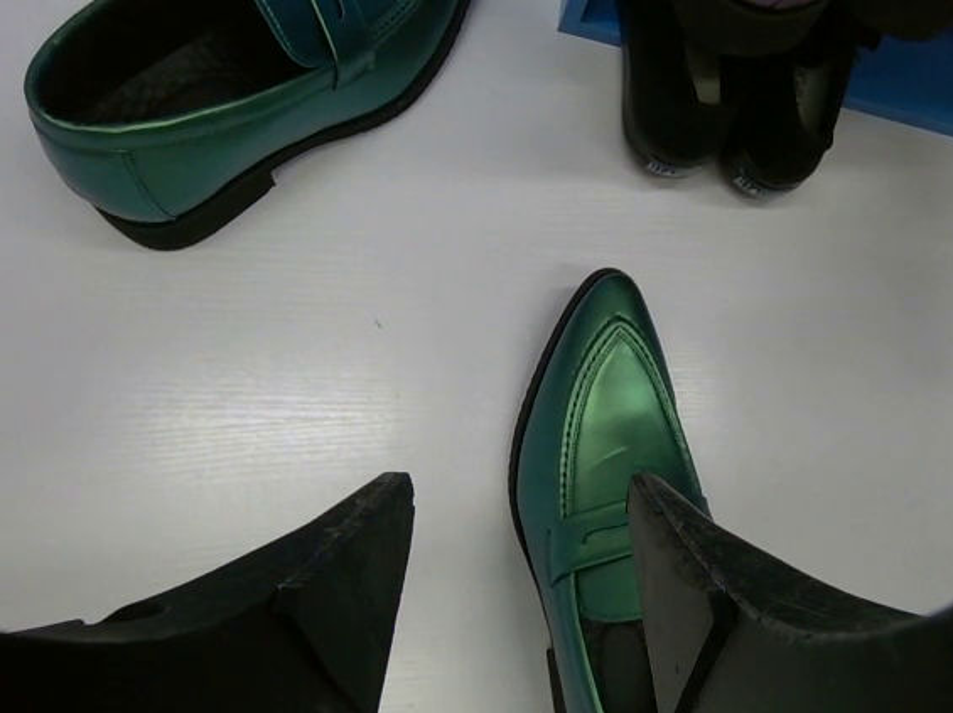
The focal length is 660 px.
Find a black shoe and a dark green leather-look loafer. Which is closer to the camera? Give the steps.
Black shoe: pixel (680, 100), depth ≈ 37.0 cm
Dark green leather-look loafer: pixel (245, 100), depth ≈ 31.0 cm
Depths: 31.0 < 37.0
Closer to the camera: dark green leather-look loafer
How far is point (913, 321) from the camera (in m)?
0.472
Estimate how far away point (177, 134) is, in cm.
29.8
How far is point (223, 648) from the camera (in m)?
0.065
